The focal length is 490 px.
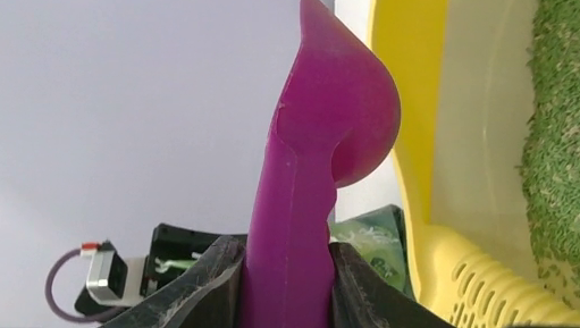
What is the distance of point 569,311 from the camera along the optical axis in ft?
0.802

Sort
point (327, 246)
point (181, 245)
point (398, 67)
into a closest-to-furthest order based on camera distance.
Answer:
point (327, 246)
point (398, 67)
point (181, 245)

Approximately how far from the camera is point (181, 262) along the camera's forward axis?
549 millimetres

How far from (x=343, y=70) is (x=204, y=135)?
84.5 cm

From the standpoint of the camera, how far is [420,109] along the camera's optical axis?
1.201 ft

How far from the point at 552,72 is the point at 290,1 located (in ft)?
2.562

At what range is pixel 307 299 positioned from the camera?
0.114 metres

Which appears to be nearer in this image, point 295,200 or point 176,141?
point 295,200

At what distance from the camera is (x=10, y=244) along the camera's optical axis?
91.2 cm

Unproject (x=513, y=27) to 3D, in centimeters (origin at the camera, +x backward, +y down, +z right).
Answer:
(-37.0, -10.2, 16.9)

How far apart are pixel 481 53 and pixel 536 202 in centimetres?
11.9

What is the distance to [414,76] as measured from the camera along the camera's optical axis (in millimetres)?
359

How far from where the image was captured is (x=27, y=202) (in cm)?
92.3

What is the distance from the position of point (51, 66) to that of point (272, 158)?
3.105 feet

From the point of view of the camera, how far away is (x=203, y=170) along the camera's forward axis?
98.9cm

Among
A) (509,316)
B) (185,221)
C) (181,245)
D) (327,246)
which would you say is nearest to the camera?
(327,246)

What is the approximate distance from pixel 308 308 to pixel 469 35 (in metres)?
0.314

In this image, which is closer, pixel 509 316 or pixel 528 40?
pixel 509 316

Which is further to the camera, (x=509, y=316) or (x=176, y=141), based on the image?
(x=176, y=141)

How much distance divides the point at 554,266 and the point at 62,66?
91.6 cm

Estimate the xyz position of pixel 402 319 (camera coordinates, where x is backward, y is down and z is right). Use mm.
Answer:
(-79, 26, 18)

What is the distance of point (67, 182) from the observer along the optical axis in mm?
939

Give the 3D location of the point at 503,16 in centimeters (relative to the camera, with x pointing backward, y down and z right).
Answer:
(-36.9, -11.0, 16.0)
